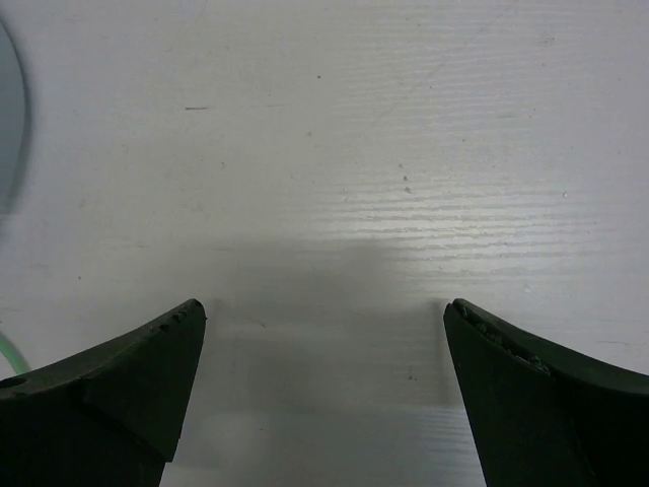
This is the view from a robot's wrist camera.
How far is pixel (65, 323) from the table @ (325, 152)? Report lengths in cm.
Close to 13.5 centimetres.

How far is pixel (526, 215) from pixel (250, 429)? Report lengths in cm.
Close to 14.1 centimetres.

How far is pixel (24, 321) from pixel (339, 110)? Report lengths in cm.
Close to 16.6 centimetres.

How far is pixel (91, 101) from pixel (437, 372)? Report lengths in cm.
Close to 18.9 centimetres.

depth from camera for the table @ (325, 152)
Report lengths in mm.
Estimated at 166 millimetres.

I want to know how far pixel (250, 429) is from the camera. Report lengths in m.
The camera is 0.164 metres from pixel (250, 429).

